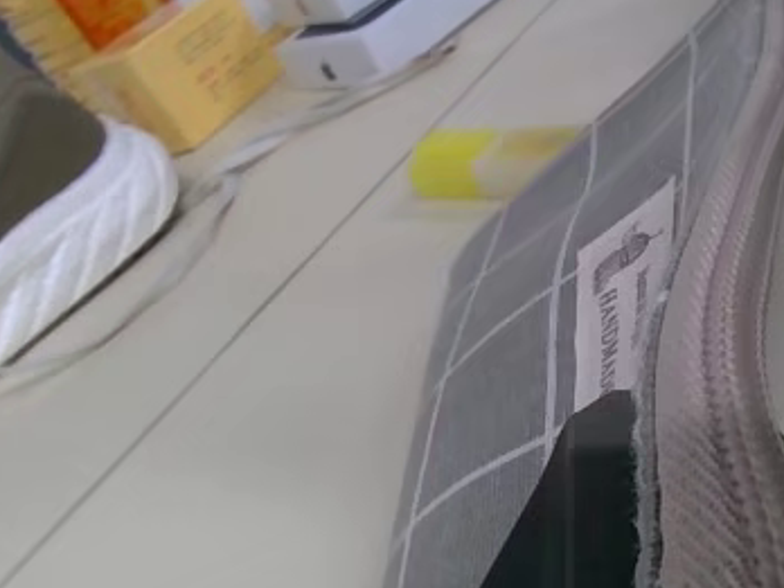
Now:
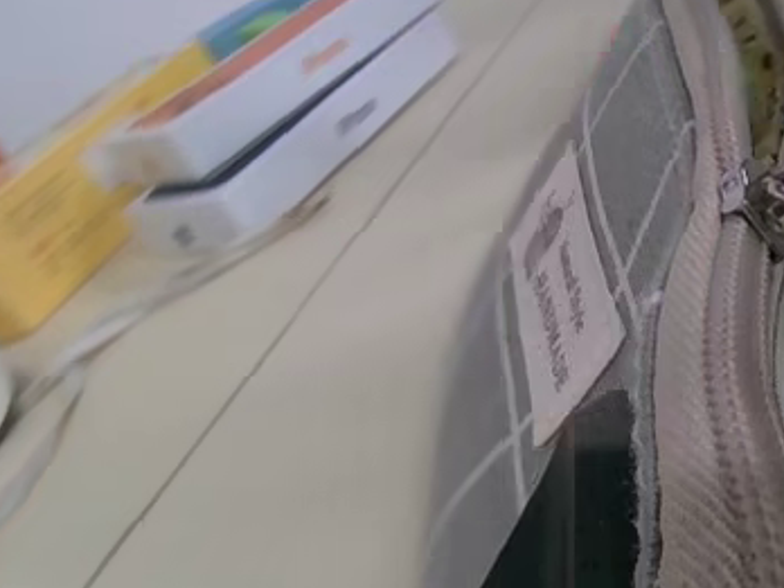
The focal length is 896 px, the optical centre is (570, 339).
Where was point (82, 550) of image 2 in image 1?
[233, 309]
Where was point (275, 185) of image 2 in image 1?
[410, 31]
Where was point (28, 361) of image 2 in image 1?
[190, 170]
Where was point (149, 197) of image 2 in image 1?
[300, 35]
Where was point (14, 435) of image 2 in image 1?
[178, 227]
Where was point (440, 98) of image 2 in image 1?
out of view
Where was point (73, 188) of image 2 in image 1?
[234, 24]
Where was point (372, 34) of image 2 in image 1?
out of view
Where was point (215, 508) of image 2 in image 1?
[340, 281]
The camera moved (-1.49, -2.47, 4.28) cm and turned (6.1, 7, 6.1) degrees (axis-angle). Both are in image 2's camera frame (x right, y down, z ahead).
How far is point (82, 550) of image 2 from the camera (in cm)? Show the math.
In image 1: (233, 309)
Lens distortion: small
Without the rotation = (233, 309) rotated by (-6.1, -7, -6.1) degrees = (103, 450)
Disparity in y = 450 − 550 = -100 px
Pixels from centre = 450 − 339 = 111 px
Depth = (focal length × move down − pixels from centre × move ahead) / disparity = (896 × (-2.47) − 111 × 4.28) / (-100) = (-2213.12 − 475.08) / (-100) = -2688.2 / (-100) = 26.9 cm
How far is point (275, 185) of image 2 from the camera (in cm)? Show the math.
In image 1: (410, 31)
Lens distortion: small
Without the rotation = (410, 31) rotated by (-6.1, -7, -6.1) degrees = (273, 151)
Disparity in y = 151 − 185 = -34 px
Pixels from centre = 151 − 339 = -188 px
Depth = (focal length × move down − pixels from centre × move ahead) / disparity = (896 × (-2.47) − (-188) × 4.28) / (-34) = (-2213.12 − (-804.64)) / (-34) = -1408.48 / (-34) = 41.4 cm
